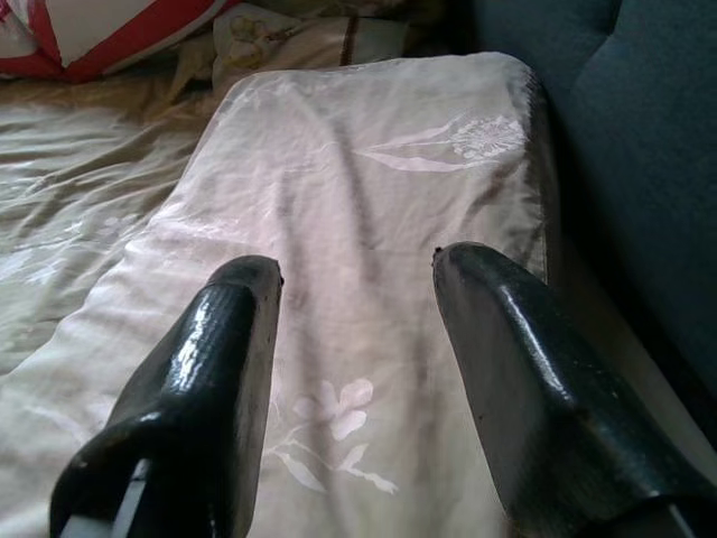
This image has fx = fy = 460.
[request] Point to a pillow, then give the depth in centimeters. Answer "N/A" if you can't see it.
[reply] (360, 168), 38.9 centimeters
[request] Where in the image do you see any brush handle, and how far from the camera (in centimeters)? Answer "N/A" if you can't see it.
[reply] N/A
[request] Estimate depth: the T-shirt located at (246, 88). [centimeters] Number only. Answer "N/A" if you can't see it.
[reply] N/A
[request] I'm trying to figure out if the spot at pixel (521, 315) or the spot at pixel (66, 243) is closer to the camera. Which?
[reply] spot at pixel (521, 315)
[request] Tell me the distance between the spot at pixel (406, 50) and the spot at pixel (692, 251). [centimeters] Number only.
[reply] 52.0
